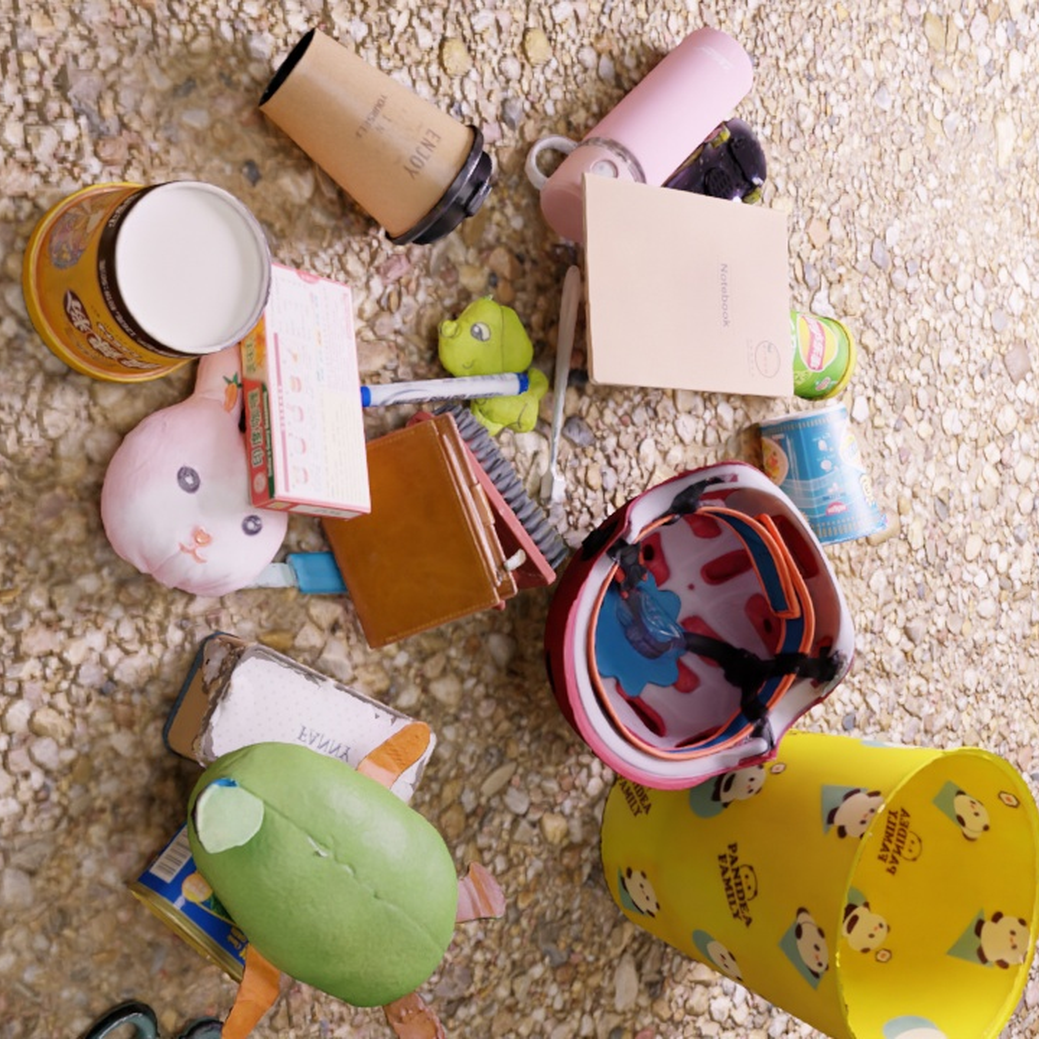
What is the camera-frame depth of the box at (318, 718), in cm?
86.3
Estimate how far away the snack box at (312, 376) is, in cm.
82.9
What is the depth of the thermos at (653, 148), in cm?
98.9
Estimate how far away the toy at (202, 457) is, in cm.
81.7
